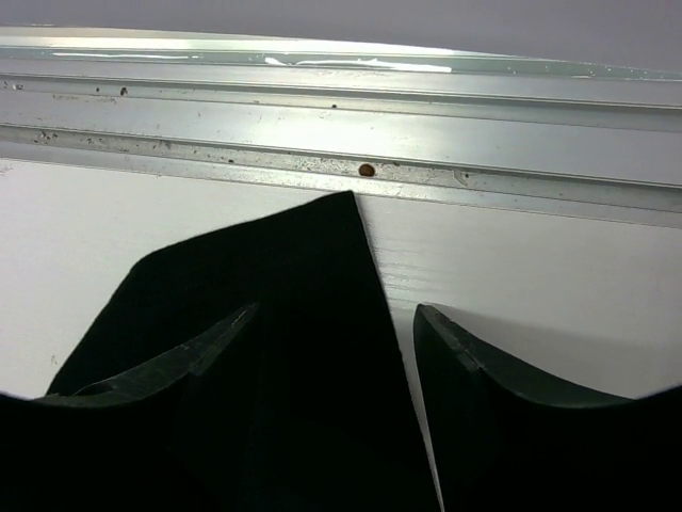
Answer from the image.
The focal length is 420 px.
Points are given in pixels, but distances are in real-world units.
> I want to know how far the spot at (331, 79) is from the spot at (486, 392). Reply in plain English.
Roughly 0.154 meters in a straight line.
> Tell me if the spot at (675, 293) is farther away than the metal rail @ (426, 128). (yes/no)
No.
> Who's farther from the camera here, the pointed black cloth @ (268, 277) or the spot at (551, 406)? Reply in plain English.
I'd go with the pointed black cloth @ (268, 277).
> Which is nearer in depth, the spot at (563, 134) or the spot at (441, 449)? Reply in plain English.
I'd say the spot at (441, 449).
